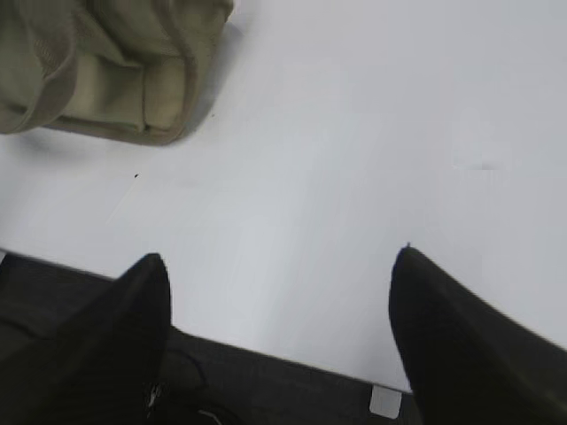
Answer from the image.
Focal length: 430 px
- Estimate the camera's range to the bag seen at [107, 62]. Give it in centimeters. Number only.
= 29.4
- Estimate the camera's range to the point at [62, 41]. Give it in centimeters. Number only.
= 24.9
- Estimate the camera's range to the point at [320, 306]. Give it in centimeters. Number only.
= 29.3
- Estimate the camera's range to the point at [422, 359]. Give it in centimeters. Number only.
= 10.0
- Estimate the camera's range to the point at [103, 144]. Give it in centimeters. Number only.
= 33.1
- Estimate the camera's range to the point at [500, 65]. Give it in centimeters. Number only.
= 36.3
